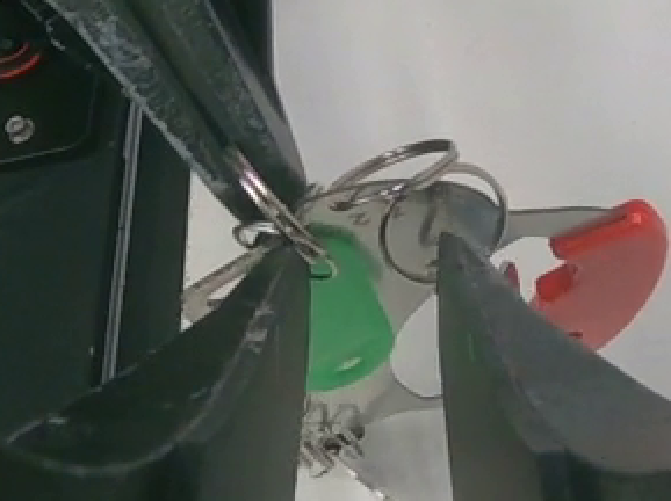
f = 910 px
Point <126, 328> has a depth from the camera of 38.2 centimetres.
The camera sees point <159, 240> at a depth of 39.9 centimetres.
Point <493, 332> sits 10.3 centimetres from the camera.
